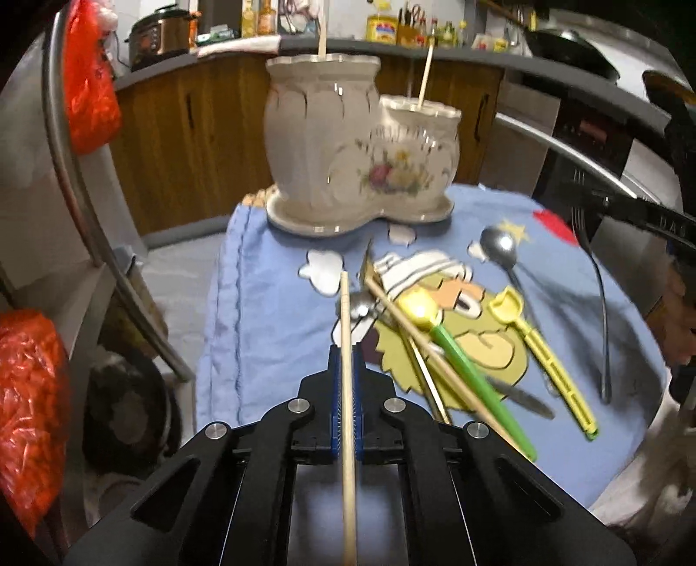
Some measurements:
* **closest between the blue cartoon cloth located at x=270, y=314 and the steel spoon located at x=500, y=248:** The blue cartoon cloth.
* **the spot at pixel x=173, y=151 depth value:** 74.3 centimetres.
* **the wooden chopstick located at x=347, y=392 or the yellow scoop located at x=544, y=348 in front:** The wooden chopstick.
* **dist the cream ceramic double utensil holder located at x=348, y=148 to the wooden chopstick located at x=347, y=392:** 15.1 centimetres.
